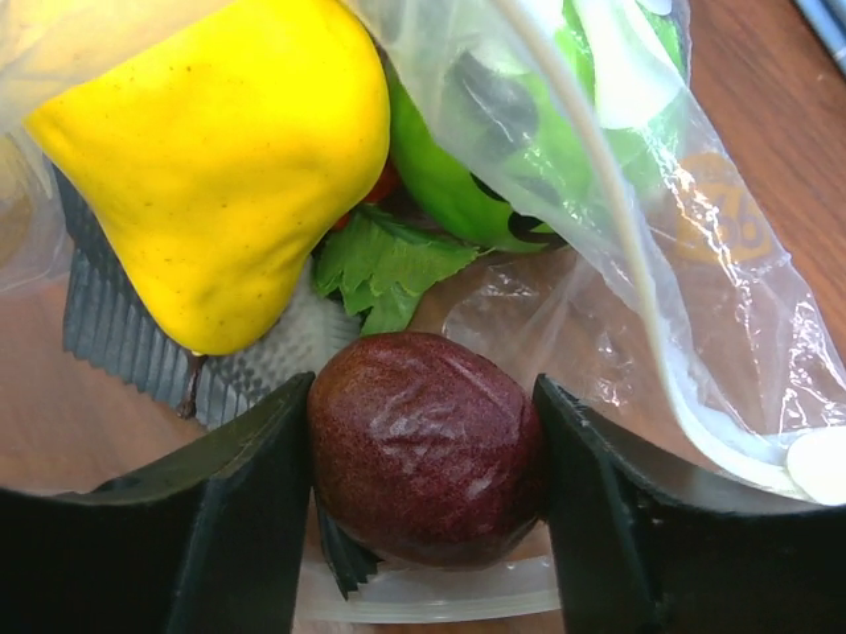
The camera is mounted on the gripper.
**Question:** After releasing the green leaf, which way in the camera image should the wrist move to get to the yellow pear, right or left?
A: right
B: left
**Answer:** B

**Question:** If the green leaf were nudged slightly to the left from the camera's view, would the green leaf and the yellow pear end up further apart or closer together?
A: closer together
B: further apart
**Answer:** A

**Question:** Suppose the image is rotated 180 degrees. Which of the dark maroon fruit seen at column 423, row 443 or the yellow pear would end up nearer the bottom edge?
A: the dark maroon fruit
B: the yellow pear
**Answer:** B

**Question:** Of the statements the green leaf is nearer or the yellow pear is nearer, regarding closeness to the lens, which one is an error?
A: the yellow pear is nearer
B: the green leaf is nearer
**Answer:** B

